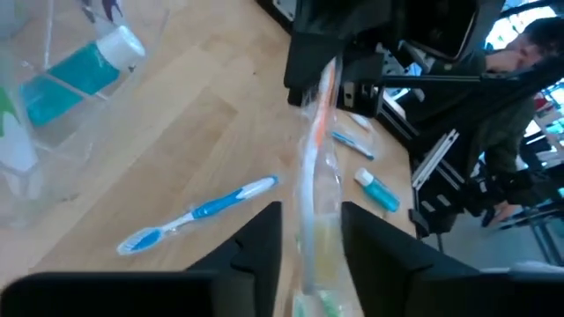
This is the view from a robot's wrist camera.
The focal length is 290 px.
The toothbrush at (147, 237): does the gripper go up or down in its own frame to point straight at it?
You'd move down.
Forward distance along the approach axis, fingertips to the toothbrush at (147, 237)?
About 8.1 cm.
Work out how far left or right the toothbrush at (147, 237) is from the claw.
Close to 11.2 cm left.
